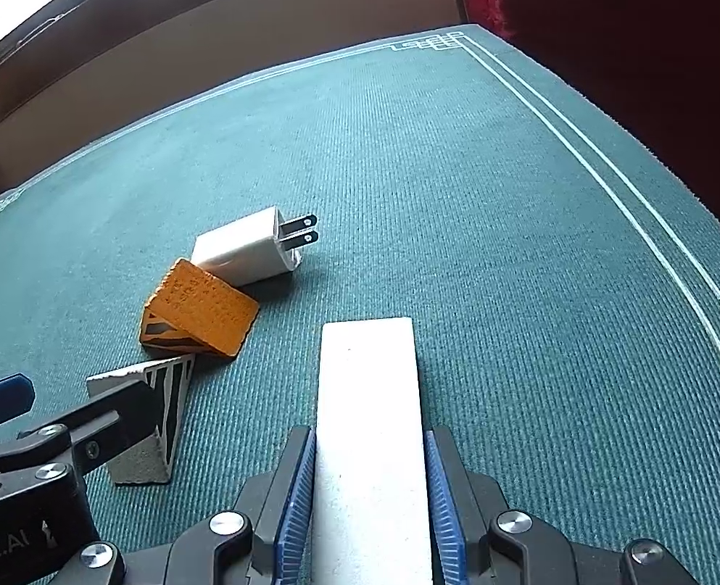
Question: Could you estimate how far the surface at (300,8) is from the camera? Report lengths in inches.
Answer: 24.6 inches.

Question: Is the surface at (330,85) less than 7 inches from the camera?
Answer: No.

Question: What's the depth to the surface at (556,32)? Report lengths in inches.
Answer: 16.6 inches.

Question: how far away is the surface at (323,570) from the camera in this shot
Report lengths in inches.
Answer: 3.5 inches.

